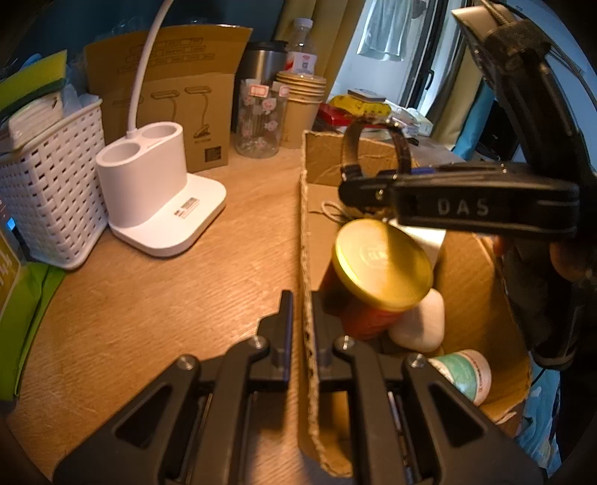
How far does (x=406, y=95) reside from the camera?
0.912m

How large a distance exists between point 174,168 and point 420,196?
0.193 metres

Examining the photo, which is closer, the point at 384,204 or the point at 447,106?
the point at 384,204

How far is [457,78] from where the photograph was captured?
71.4cm

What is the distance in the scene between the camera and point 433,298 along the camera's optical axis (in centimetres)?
14.0

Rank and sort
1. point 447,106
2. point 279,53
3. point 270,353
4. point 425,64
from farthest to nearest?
point 447,106 → point 425,64 → point 279,53 → point 270,353

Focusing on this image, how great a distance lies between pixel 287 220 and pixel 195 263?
0.093 m

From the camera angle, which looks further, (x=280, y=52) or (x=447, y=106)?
(x=447, y=106)

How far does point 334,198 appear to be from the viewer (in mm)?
246

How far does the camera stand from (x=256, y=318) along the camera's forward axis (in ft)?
0.466

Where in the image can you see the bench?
(148, 298)

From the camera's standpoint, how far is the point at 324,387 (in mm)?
66

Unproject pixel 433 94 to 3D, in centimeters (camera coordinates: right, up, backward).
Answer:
(73.3, 78.5, -87.5)

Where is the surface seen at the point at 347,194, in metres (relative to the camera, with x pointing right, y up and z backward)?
(0.034, 0.031, -0.147)

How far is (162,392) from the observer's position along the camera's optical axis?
0.051 m

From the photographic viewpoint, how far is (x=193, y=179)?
0.706 feet

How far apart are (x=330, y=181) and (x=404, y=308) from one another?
195 mm

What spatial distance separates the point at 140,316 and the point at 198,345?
4.7 cm
